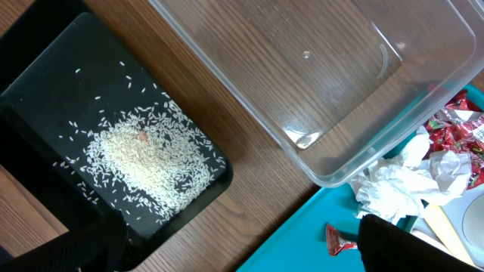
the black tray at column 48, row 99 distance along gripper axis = 20.9cm
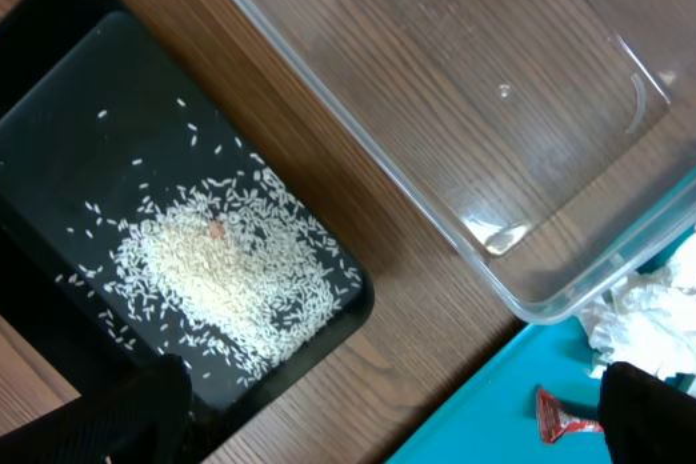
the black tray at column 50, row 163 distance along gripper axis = 20.8cm
